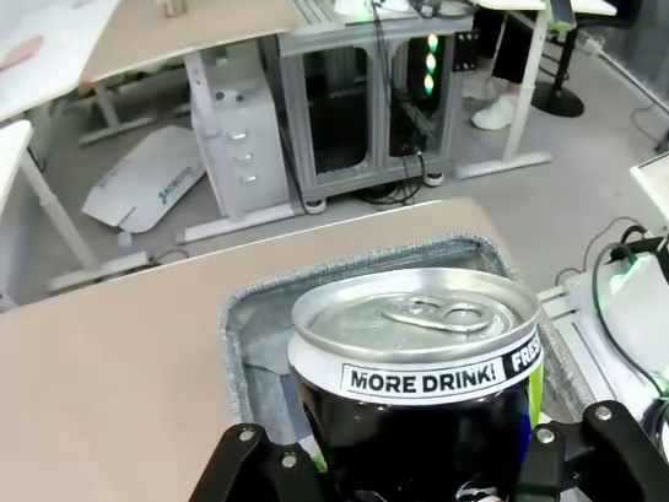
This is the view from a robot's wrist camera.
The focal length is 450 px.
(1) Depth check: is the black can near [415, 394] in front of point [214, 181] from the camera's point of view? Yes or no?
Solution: Yes
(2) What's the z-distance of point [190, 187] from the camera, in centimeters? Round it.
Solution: 175
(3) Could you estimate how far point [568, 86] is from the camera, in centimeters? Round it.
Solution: 226
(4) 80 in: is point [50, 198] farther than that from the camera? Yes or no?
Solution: No
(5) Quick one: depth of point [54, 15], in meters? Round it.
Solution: 1.31
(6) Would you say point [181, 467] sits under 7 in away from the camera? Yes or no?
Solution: No
